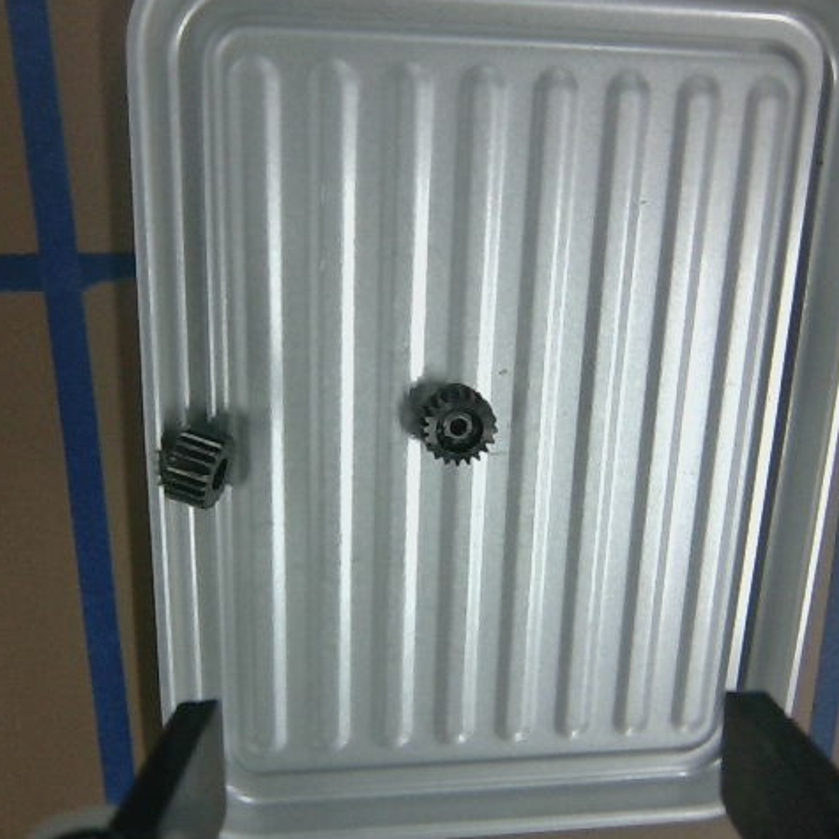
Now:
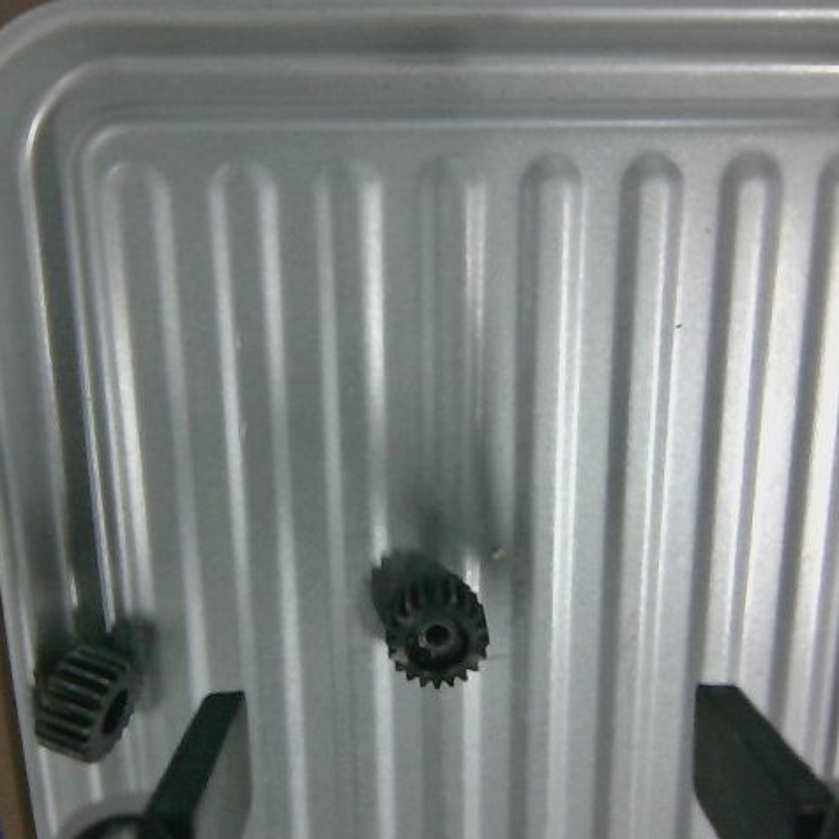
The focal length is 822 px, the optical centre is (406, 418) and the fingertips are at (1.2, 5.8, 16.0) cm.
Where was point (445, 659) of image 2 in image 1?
[463, 445]
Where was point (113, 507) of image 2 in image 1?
[221, 324]
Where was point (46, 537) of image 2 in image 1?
[172, 343]
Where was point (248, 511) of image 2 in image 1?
[321, 330]
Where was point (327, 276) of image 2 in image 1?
[390, 151]
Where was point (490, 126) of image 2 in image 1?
[513, 44]
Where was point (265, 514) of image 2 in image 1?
[334, 333]
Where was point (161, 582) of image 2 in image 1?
[253, 382]
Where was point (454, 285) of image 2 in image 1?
[483, 162]
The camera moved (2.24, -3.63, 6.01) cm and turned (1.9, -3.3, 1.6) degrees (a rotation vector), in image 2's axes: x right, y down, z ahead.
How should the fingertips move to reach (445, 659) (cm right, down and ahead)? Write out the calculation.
Same point in image 1: (463, 445)
Lens distortion: small
Corrected for the turn = (463, 445) rotated by (-1.9, 3.3, -1.6) degrees = (512, 470)
Disparity in y = 470 - 659 = -189 px
Pixels from centre = 470 - 418 = 52 px
Depth = (focal length × move down - pixels from centre × move ahead) / disparity = (822 × (-3.63) - 52 × 6.01) / (-189) = (-2983.86 - 312.52) / (-189) = -3296.38 / (-189) = 17.4 cm
Right of the camera = (x - centre x) × depth / focal length = (445 - 406) × 17.4 / 822 = 0.8 cm
Down from the camera = (y - centre y) × depth / focal length = (659 - 418) × 17.4 / 822 = 5.1 cm
Offset = (right, down, depth) - fingertips = (0.8, 5.1, 17.4) - (1.2, 5.8, 16.0) = (-0.4, -0.7, 1.4) cm
Would the fingertips close on that exact spot? maybe
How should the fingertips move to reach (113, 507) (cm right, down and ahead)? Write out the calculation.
Same point in image 1: (221, 324)
Lens distortion: small
Corrected for the turn = (221, 324) rotated by (-1.9, 3.3, -1.6) degrees = (269, 357)
Disparity in x = 269 - 113 = 156 px
Pixels from centre = 269 - 406 = -137 px
Depth = (focal length × move right - pixels from centre × move ahead) / disparity = (822 × 2.24 - (-137) × 6.01) / 156 = (1841.28 - (-823.37)) / 156 = 2664.65 / 156 = 17.1 cm
Right of the camera = (x - centre x) × depth / focal length = (113 - 406) × 17.1 / 822 = -6.1 cm
Down from the camera = (y - centre y) × depth / focal length = (507 - 418) × 17.1 / 822 = 1.9 cm
Offset = (right, down, depth) - fingertips = (-6.1, 1.9, 17.1) - (1.2, 5.8, 16.0) = (-7.3, -3.9, 1.1) cm
Would the fingertips close on that exact spot? no
